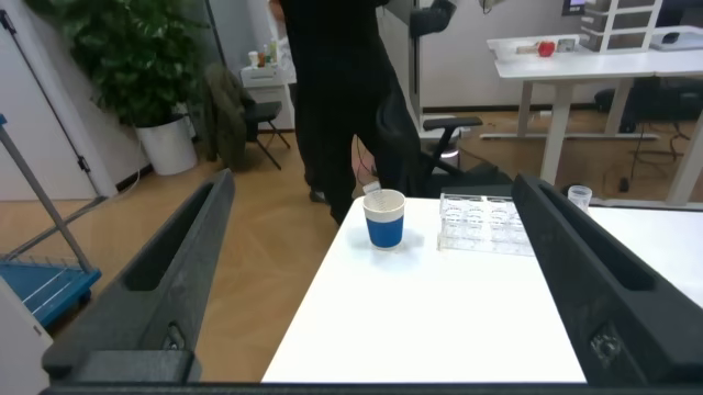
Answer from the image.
| depth reading for the spot at 454,327 | 0.49 meters |
| the spot at 99,291 camera distance | 1.68 meters |
| shallower of the spot at 607,47 and the spot at 577,105 | the spot at 607,47 |
| the spot at 99,291 ↔ the spot at 551,134 distance | 2.33 meters |
